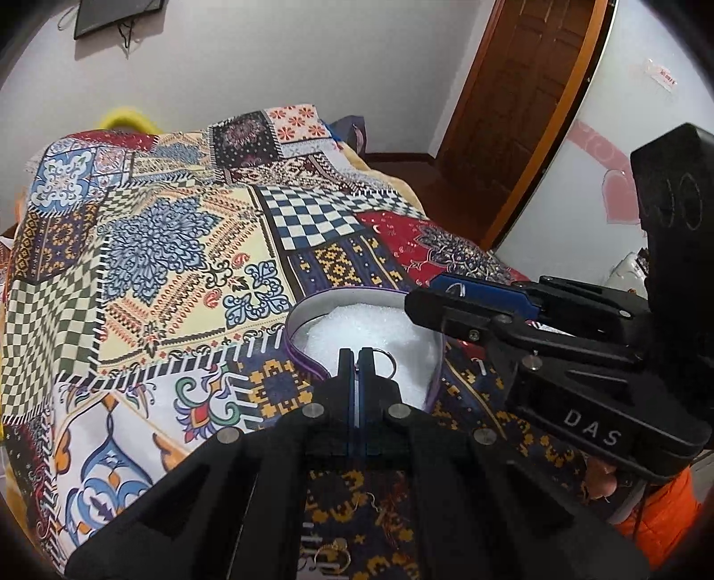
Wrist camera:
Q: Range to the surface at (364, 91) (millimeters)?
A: 1270
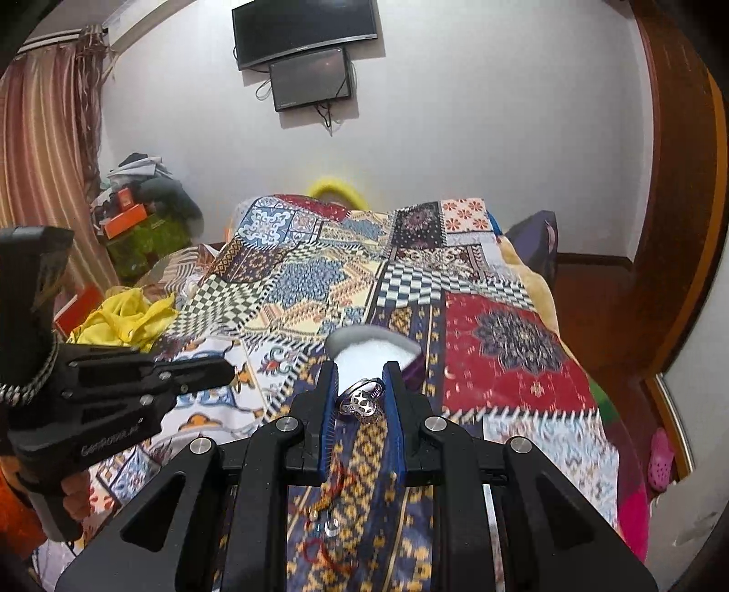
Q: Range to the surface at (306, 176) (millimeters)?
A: 1391
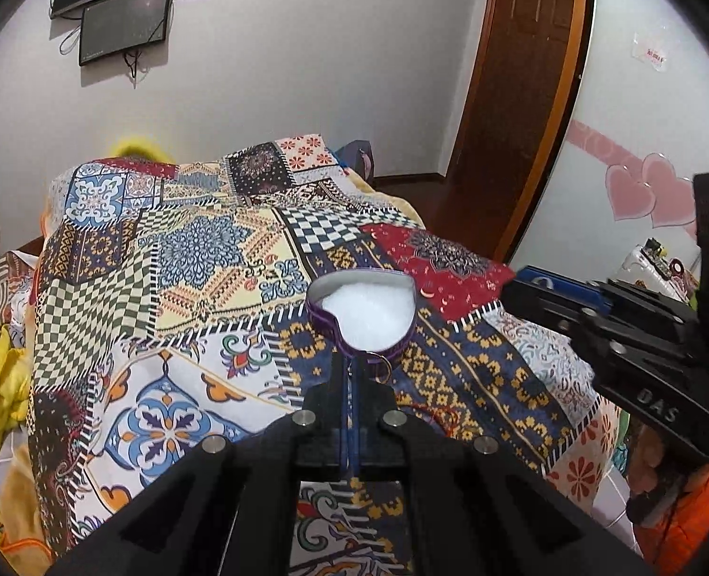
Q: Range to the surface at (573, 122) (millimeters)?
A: 726
